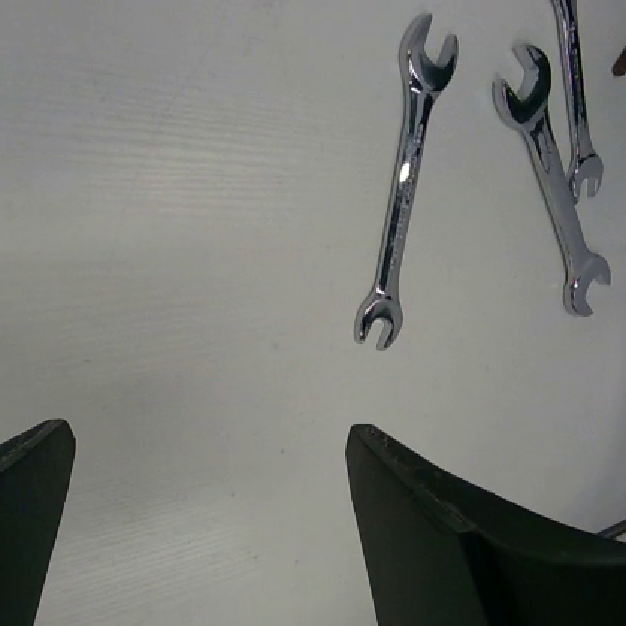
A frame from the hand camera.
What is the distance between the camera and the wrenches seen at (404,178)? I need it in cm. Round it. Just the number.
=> 33
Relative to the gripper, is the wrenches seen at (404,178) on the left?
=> nope
